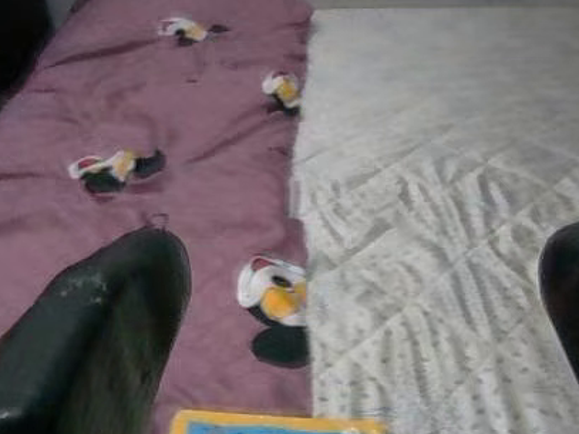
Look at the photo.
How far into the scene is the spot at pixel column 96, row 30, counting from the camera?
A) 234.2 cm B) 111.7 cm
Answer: B)
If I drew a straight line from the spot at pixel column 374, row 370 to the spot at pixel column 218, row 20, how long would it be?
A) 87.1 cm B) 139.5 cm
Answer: A)
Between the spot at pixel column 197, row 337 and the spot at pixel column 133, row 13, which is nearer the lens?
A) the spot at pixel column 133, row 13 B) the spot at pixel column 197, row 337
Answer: B)
